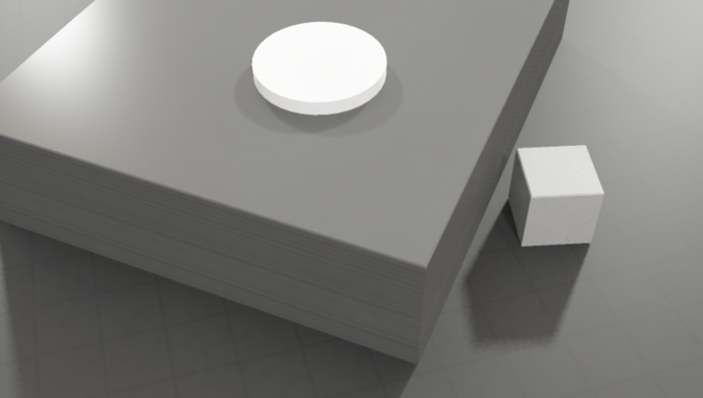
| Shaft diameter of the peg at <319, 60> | 2.0 inches |
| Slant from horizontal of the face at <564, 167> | 0° |
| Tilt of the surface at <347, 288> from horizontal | 90° |
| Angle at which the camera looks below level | 45° |
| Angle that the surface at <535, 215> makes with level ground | 90° |
